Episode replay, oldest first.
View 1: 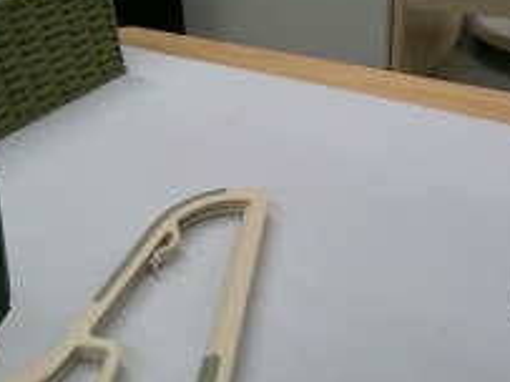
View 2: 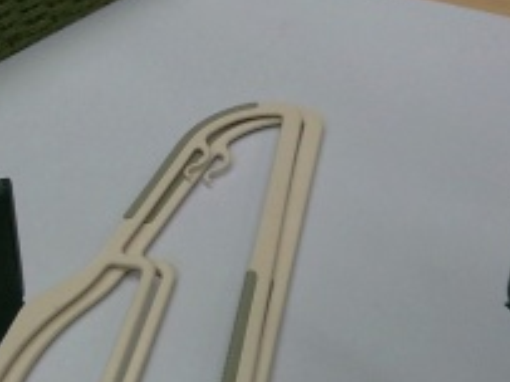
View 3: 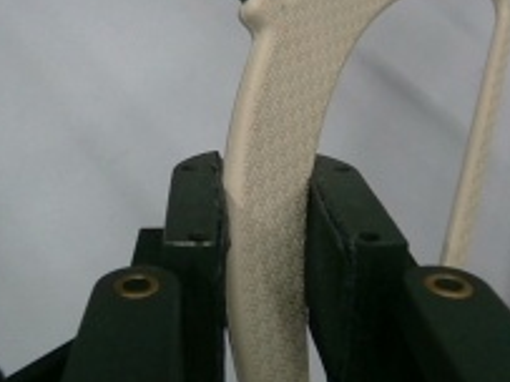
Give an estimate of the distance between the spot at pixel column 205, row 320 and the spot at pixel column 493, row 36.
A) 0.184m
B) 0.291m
A

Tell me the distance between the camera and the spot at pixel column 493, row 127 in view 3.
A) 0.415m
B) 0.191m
B

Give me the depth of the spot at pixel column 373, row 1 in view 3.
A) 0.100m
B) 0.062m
A

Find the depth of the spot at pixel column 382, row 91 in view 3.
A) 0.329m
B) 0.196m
B

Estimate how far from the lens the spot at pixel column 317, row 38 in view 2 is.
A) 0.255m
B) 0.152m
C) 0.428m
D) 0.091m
C

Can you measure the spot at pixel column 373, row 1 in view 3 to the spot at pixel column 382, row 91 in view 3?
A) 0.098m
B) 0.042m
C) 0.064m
A

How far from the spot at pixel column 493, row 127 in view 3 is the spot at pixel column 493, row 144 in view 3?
0.007m

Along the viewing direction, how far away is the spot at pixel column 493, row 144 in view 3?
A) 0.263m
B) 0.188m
B

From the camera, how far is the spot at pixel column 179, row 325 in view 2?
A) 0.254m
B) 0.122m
A

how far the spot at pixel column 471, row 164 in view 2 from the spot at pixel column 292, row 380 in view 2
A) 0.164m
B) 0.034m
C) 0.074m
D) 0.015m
A

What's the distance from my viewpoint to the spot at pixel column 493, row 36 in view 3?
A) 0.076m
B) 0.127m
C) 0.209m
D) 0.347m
C

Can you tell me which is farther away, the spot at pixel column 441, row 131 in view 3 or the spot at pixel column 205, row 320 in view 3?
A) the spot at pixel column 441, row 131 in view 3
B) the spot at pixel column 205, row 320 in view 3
A

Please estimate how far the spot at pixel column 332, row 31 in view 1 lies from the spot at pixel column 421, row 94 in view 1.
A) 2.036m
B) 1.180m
B

